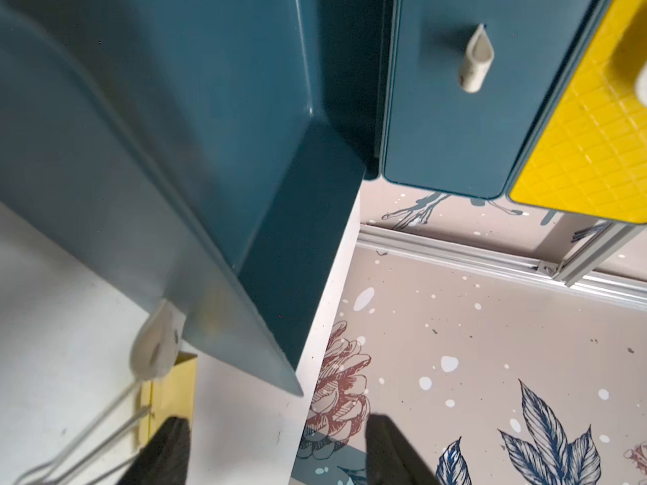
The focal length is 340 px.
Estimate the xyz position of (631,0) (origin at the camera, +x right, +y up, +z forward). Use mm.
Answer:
(108, 81, 135)

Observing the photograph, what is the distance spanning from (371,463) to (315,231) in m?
0.15

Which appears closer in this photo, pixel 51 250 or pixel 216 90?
pixel 51 250

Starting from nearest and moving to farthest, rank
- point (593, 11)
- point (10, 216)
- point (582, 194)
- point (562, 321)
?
point (10, 216) → point (593, 11) → point (582, 194) → point (562, 321)

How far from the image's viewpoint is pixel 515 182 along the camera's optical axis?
215 mm

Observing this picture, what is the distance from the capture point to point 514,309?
2.521 feet

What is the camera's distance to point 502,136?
0.635ft

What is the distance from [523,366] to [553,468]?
0.512ft

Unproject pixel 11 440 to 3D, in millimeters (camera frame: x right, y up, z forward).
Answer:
(-99, -59, 96)

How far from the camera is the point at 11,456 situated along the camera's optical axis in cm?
9.7

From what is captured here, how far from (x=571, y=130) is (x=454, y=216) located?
2.050 feet

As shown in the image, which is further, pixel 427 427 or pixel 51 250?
pixel 427 427

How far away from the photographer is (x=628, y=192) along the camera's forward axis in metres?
0.20

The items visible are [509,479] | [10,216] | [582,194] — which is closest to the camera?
[10,216]

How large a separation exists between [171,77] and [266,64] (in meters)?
0.08

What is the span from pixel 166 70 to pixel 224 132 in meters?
0.05

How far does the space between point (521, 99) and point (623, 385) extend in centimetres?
74.1

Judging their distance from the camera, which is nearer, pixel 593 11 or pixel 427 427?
pixel 593 11

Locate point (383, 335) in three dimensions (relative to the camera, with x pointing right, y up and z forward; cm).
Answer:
(12.3, -18.9, 76.7)

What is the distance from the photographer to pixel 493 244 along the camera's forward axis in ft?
2.69

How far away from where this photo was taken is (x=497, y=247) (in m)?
0.82

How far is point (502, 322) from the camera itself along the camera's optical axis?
0.76 meters

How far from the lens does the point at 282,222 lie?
234 mm
